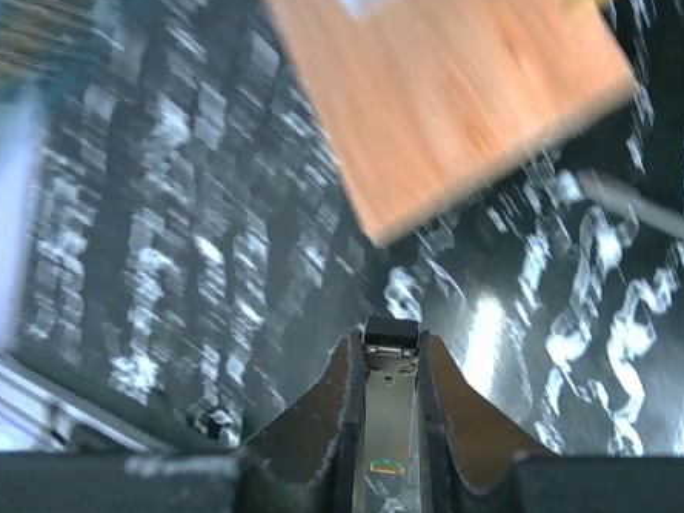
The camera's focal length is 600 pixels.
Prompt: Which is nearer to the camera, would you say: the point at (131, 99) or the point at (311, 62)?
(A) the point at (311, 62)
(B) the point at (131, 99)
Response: A

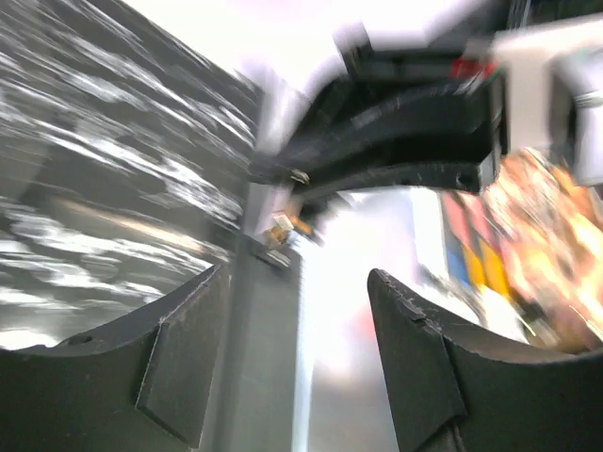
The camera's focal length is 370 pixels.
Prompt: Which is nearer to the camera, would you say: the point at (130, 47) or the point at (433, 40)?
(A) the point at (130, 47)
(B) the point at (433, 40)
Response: B

